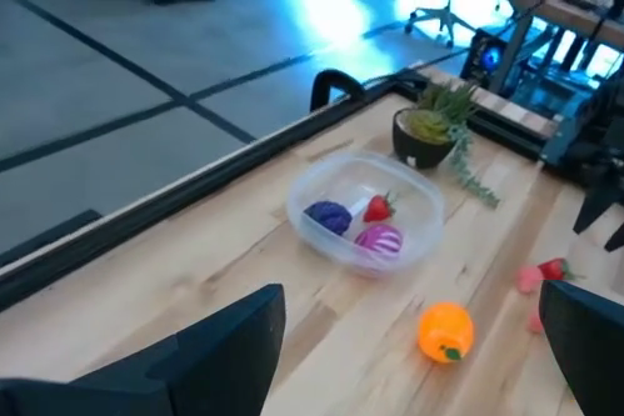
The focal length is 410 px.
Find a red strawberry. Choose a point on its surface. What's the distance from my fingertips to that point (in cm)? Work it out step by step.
Where the fingertips would meet: pixel (411, 300), depth ≈ 11.0 cm
Red strawberry: pixel (554, 269), depth ≈ 48.8 cm
Ahead = object depth − fingertip depth = 48.8 − 11.0 = 37.8 cm
Right of the fingertips ≈ 20.8 cm
Down from the fingertips ≈ 2.9 cm
Distance = √(ahead² + right² + down²) = √(37.8² + 20.8² + 2.9²) = 43.2 cm
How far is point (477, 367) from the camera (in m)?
0.399
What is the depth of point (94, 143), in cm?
174.1
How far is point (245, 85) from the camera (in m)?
2.325
